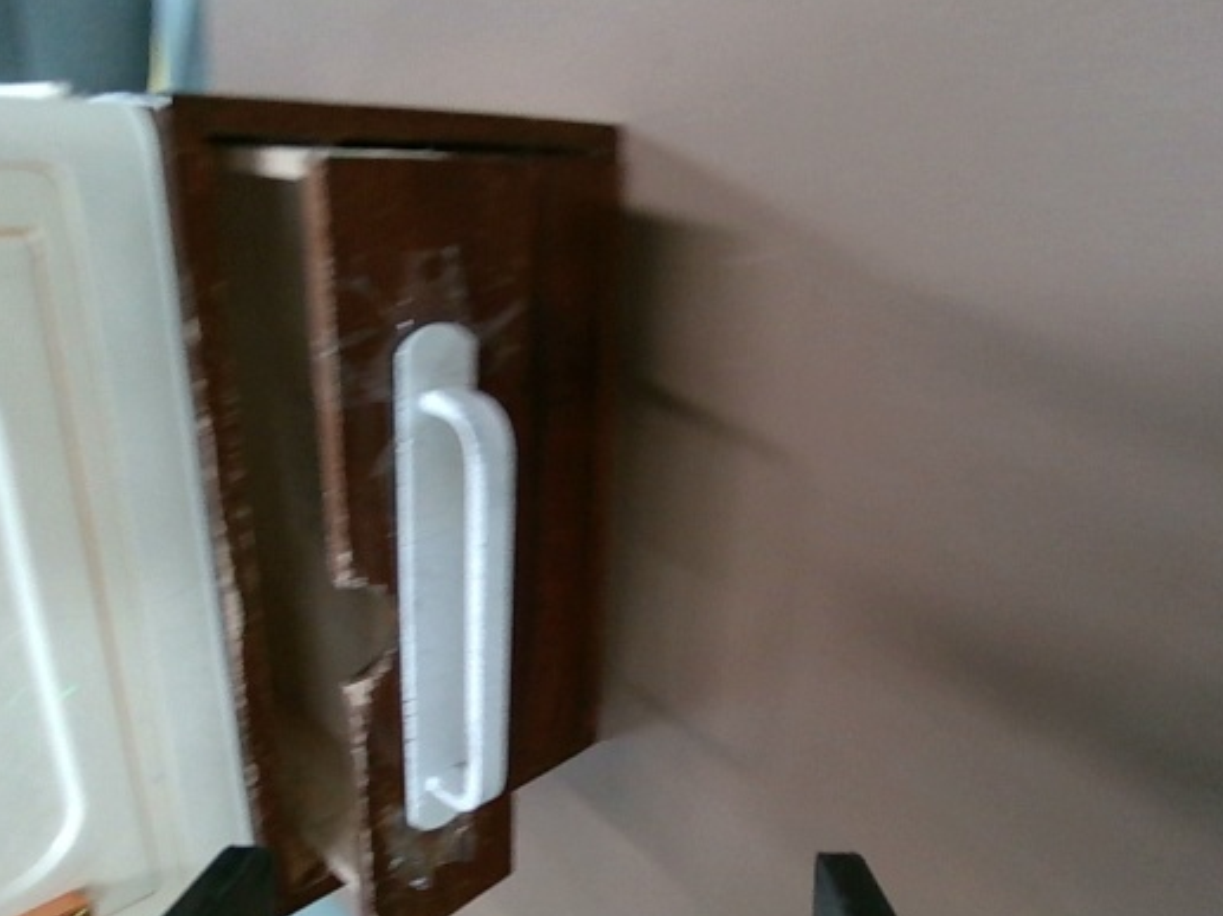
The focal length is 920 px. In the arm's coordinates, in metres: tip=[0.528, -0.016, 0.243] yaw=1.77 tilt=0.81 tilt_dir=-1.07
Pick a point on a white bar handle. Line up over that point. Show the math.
White bar handle: pixel (450, 609)
Spot straight below the gripper: (1050, 490)
Error right in the image: about -0.162 m
Error up in the image: about -0.051 m
Image right, in the arm's axes = (cos(yaw), sin(yaw)) = (cos(1.77), sin(1.77)) = (-0.198, 0.980)
Image up, in the arm's axes = (-sin(yaw), cos(yaw)) = (-0.980, -0.198)
Move = error right * image right + error up * image up = -0.162 * (-0.198, 0.980) + (-0.051) * (-0.980, -0.198) = (0.082, -0.149) m
Goal = tip + move = (0.528, -0.016) + (0.082, -0.149) = (0.610, -0.165) m
Distance to move = sqrt(0.082^2 + (-0.149)^2) = 0.170 m
Lined up to begin with (within 0.02 m)? 0.170 >= 0.02, so no
